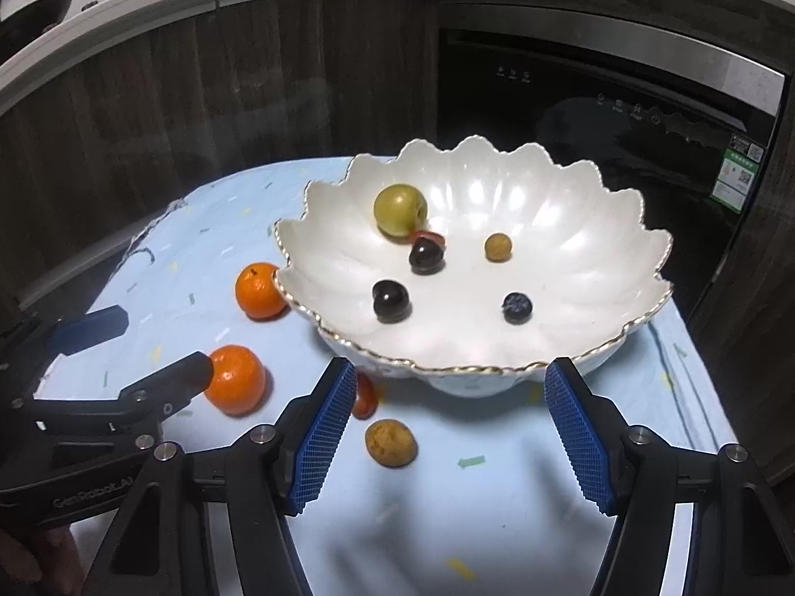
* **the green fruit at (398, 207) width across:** 0.05 m
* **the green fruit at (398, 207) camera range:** 0.30 m
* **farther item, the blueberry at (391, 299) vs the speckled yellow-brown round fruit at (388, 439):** the blueberry
